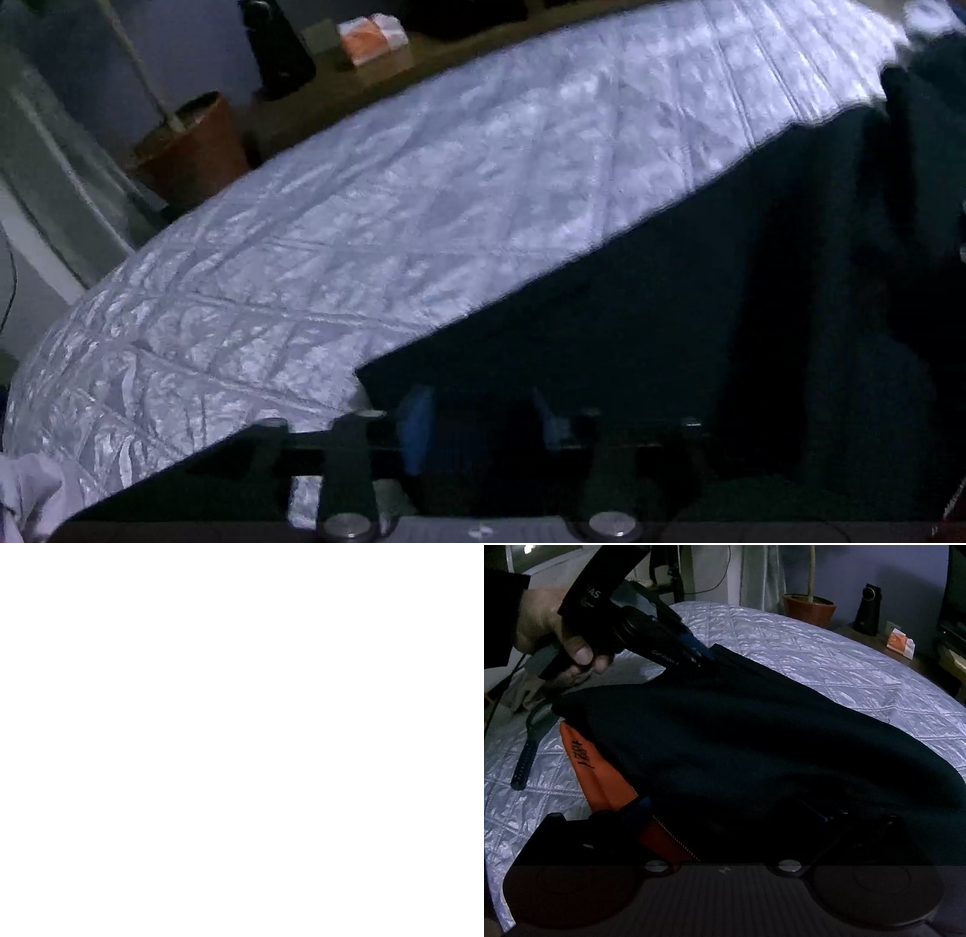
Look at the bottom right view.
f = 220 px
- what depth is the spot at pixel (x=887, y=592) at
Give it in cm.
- 65.4 cm
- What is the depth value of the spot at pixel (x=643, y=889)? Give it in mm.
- 45 mm
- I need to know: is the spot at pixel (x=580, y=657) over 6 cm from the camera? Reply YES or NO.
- YES
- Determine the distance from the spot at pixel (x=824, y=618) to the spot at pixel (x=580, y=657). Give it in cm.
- 86.2 cm
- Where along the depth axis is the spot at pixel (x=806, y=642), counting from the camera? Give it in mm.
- 354 mm
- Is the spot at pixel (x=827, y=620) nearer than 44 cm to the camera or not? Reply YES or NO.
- NO
